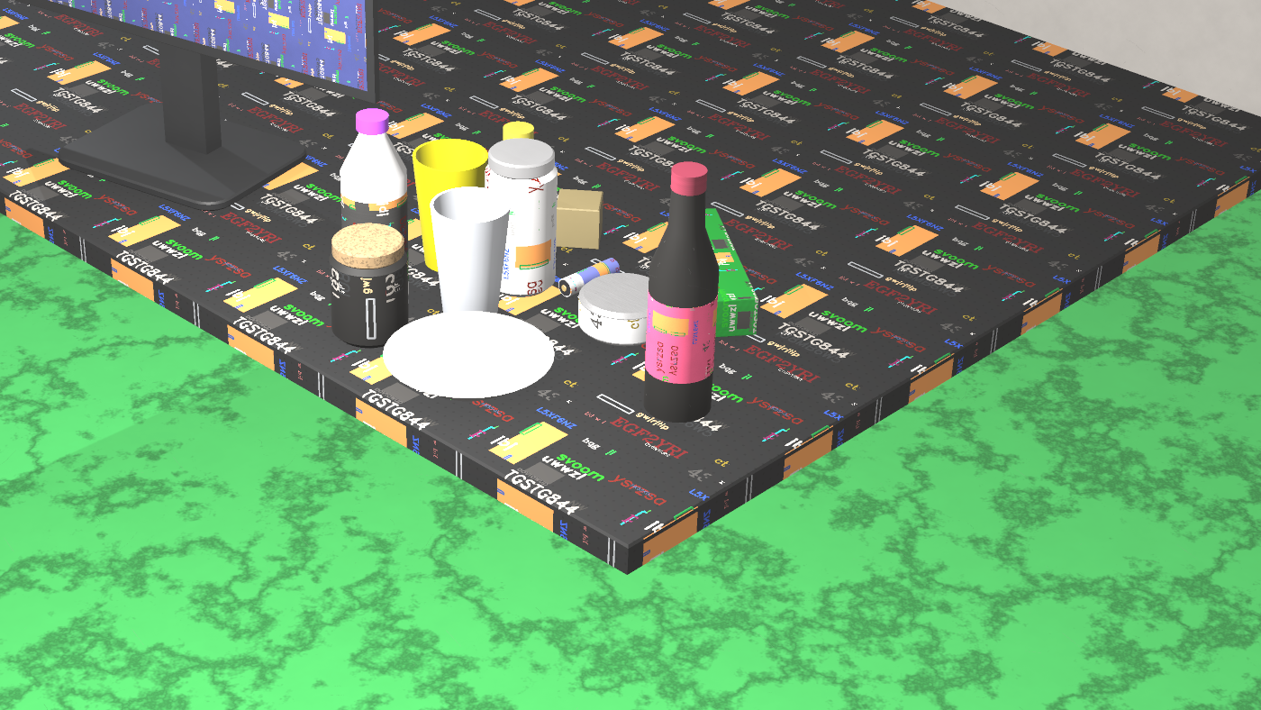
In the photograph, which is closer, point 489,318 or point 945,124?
point 489,318

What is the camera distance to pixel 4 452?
321.6 cm

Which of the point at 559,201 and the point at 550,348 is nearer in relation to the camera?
the point at 550,348

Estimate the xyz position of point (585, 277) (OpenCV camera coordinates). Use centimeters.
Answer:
(-4.3, -7.4, 222.2)

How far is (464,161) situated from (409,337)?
0.225 meters

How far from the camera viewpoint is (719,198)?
7.909 ft

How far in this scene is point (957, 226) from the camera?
7.791 ft

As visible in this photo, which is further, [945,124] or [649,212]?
[945,124]

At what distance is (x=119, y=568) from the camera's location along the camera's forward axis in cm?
299.3

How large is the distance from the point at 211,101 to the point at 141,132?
0.350ft

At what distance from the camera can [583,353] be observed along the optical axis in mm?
2131

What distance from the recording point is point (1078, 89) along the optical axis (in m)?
2.682

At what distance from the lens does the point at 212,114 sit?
242.4cm

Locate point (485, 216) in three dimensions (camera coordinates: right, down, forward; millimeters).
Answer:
(-135, -129, 2172)

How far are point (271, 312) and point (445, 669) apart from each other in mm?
794

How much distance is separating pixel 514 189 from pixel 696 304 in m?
0.264

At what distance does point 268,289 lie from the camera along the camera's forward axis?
2.213 metres
